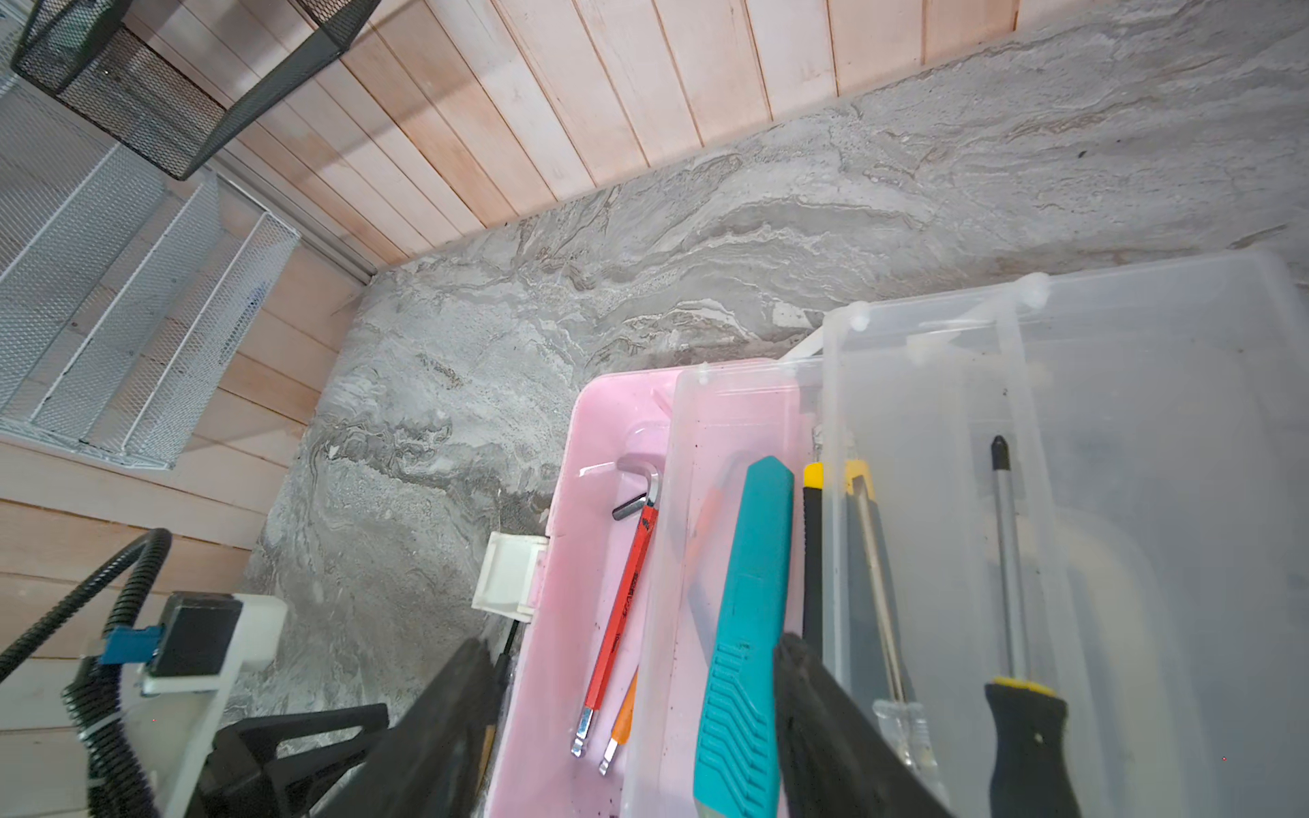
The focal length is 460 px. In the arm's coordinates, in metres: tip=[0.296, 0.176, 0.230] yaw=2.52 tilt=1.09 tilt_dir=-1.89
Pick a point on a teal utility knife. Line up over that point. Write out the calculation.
Teal utility knife: pixel (738, 779)
Going straight down, the gripper lands at: (809, 683)
Offset right in the picture ≈ -0.018 m
Offset up in the picture ≈ -0.031 m
Picture right, in the arm's axes = (cos(yaw), sin(yaw)) = (cos(2.52), sin(2.52)) = (-0.813, 0.582)
Picture up, in the arm's axes = (-sin(yaw), cos(yaw)) = (-0.582, -0.813)
Move = offset right × picture right + offset up × picture up = -0.018 × (-0.813, 0.582) + (-0.031) × (-0.582, -0.813) = (0.033, 0.015) m
Goal = tip + move = (0.296, 0.176) + (0.033, 0.015) = (0.329, 0.191) m
Length of the move = √(0.033² + 0.015²) = 0.036 m
Lined up already (within 0.02 m)? 0.036 ≥ 0.02, so no
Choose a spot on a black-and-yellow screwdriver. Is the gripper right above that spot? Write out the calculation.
Black-and-yellow screwdriver: pixel (1029, 711)
Going straight down, the gripper lands at: (809, 683)
Offset right in the picture ≈ 0.078 m
Offset up in the picture ≈ -0.009 m
Picture right, in the arm's axes = (cos(yaw), sin(yaw)) = (cos(2.52), sin(2.52)) = (-0.813, 0.582)
Picture up, in the arm's axes = (-sin(yaw), cos(yaw)) = (-0.582, -0.813)
Move = offset right × picture right + offset up × picture up = 0.078 × (-0.813, 0.582) + (-0.009) × (-0.582, -0.813) = (-0.058, 0.053) m
Goal = tip + move = (0.296, 0.176) + (-0.058, 0.053) = (0.238, 0.229) m
Length of the move = √((-0.058)² + 0.053²) = 0.079 m
Lined up (within 0.02 m)? 0.079 ≥ 0.02, so no
